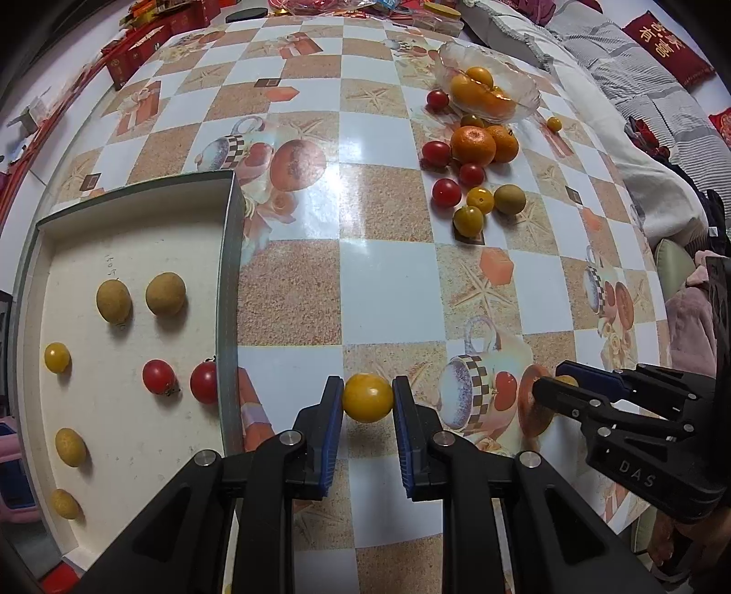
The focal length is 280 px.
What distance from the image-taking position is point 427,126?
213 millimetres

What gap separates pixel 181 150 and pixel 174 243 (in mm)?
99

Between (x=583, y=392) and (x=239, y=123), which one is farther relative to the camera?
(x=239, y=123)

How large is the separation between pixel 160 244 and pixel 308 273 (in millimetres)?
107

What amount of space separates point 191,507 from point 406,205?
199mm

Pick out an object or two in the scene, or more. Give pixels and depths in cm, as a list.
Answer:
- yellow cherry tomato (368, 399): 11.0 cm
- white tray (136, 255): 14.1 cm

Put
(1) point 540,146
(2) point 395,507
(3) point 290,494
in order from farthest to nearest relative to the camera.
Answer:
(1) point 540,146 → (2) point 395,507 → (3) point 290,494

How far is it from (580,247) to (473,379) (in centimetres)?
18.3

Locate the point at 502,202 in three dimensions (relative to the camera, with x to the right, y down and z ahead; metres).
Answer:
(0.104, -0.084, 0.188)

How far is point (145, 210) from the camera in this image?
5.59 inches

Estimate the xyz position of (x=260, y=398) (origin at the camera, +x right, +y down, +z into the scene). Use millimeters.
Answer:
(-61, 48, 145)

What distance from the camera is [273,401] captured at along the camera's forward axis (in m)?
0.146

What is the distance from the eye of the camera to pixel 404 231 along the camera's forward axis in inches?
7.16

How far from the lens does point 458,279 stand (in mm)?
181

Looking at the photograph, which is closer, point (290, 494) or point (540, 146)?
point (290, 494)

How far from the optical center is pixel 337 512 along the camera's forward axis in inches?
5.34

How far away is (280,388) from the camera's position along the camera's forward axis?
0.148 m

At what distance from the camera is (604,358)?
0.192 metres
